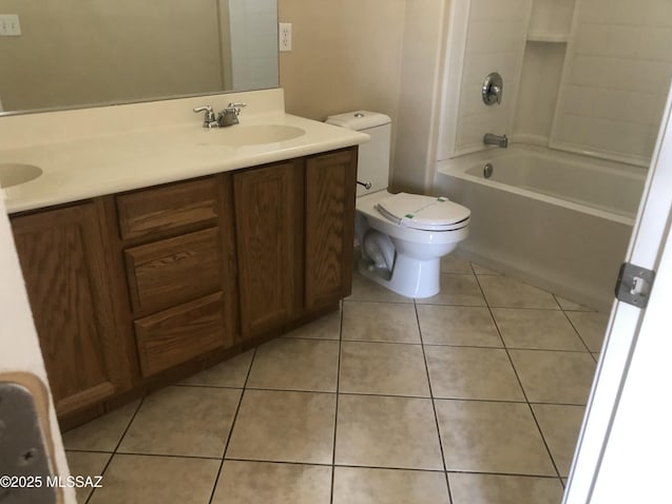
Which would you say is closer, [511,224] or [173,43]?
[173,43]

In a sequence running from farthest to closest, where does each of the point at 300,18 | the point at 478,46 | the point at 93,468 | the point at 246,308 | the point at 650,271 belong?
the point at 478,46 > the point at 300,18 > the point at 246,308 > the point at 93,468 > the point at 650,271

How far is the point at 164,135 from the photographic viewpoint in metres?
2.03

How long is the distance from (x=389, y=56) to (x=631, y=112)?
1380 mm

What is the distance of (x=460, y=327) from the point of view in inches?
95.9

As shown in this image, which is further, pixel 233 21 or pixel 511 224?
pixel 511 224

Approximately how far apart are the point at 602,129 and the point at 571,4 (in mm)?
739

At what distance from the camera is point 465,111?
10.1 ft

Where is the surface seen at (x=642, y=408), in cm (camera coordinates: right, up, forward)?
(42, -21, 75)

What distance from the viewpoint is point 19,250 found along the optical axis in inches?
56.2

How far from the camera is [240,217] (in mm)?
1901

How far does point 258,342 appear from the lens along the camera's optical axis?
2.25m

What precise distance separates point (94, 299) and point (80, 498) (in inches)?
22.2

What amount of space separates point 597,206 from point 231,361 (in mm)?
2260

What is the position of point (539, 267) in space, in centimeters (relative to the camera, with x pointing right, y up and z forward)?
(102, -8, 277)

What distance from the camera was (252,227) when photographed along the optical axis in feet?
6.42

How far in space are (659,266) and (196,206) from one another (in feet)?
4.53

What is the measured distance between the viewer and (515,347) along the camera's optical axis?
2.30 m

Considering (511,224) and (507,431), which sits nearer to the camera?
(507,431)

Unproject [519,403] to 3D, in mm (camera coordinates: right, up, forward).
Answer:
(662, -546, 1984)

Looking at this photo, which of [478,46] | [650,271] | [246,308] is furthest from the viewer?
[478,46]

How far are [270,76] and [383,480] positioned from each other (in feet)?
5.61

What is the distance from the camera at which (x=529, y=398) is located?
6.60ft
